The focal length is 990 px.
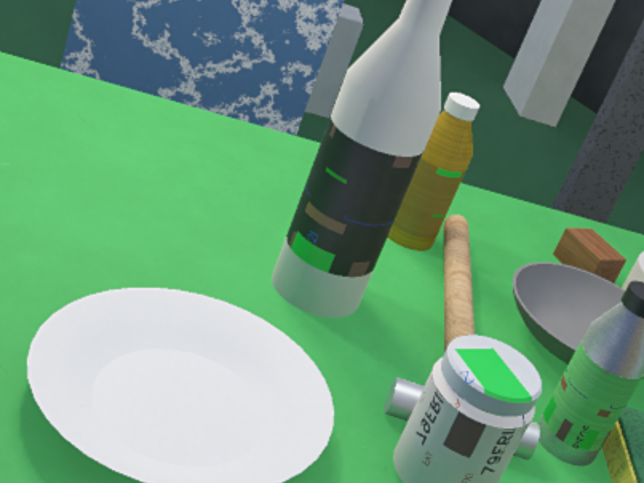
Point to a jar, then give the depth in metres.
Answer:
(467,424), 0.608 metres

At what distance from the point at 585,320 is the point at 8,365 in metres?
0.53

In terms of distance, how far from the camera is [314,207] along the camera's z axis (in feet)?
2.50

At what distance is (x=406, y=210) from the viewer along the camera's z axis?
3.042ft

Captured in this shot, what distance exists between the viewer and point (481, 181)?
9.405 ft

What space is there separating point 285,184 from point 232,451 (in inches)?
15.46

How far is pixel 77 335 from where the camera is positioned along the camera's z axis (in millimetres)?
656

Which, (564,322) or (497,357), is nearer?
(497,357)

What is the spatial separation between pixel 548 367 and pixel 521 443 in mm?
151

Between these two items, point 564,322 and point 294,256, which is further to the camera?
point 564,322

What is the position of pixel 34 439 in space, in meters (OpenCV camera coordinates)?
(-0.163, 0.112, 0.592)

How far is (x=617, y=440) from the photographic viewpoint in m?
0.74

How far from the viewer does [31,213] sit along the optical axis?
0.79 metres

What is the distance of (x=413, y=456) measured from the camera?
0.64 meters

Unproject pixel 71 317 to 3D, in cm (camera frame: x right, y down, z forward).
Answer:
(-16.0, 4.8, 66.0)

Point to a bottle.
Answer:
(437, 176)

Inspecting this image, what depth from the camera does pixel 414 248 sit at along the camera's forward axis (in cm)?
94.3

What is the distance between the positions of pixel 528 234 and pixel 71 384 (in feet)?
1.92

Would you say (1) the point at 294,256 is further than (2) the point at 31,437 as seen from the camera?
Yes
